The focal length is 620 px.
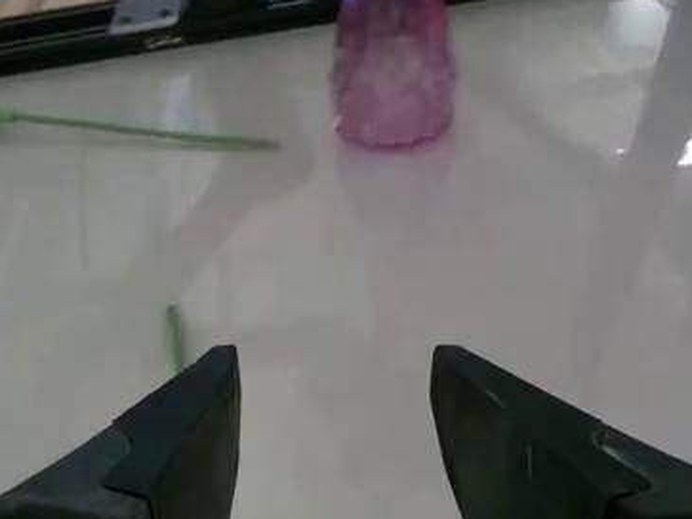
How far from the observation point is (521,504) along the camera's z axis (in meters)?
0.076

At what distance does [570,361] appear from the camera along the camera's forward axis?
0.780 ft

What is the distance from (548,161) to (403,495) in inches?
7.52

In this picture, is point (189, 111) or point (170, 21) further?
point (170, 21)

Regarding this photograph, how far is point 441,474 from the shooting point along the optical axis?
209 mm

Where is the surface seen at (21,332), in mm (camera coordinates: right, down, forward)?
(-146, 33, 262)

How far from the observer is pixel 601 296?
25.8 centimetres

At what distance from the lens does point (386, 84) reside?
0.316 metres

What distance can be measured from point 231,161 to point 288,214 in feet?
0.196

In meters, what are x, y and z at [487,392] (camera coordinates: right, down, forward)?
(0.019, 0.018, 0.086)

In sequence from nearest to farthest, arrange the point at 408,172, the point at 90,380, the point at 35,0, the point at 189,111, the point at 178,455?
the point at 178,455 < the point at 90,380 < the point at 408,172 < the point at 189,111 < the point at 35,0

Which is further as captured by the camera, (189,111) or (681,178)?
(189,111)

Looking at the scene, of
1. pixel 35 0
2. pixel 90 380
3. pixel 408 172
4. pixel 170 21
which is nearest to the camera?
pixel 90 380

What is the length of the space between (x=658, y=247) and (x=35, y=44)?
428 mm

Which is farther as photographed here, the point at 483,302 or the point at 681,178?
the point at 681,178

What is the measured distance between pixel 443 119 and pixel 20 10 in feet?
1.374

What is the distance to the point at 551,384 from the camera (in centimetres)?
23.1

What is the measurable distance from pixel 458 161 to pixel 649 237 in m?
0.096

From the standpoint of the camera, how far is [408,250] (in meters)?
0.284

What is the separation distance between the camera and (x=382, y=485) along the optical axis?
20.7cm

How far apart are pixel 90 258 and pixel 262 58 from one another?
0.203m

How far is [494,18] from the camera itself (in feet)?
1.433

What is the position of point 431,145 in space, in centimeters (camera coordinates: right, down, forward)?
(4.5, -6.1, 33.8)
